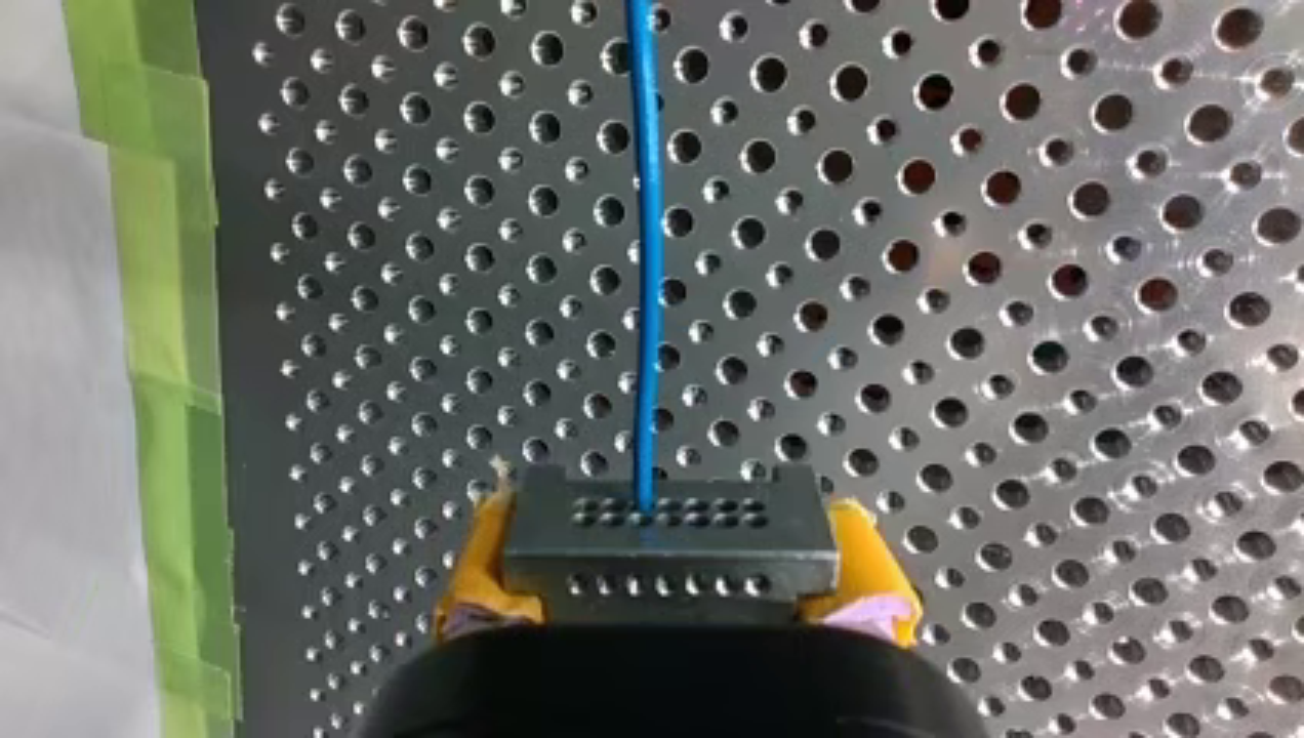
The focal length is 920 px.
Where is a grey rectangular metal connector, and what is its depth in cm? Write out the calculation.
Position in the image: (711, 561)
Endpoints: (508, 544), (834, 544)
Size in pixels = 834 - 508 = 326 px
True size ≈ 4.1 cm
Distance from the camera = focal length · true size / size in pixels = 920 · 4.1 / 326 = 11.6 cm
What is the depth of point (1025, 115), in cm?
22.2
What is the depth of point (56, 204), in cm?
32.2
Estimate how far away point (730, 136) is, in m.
0.242
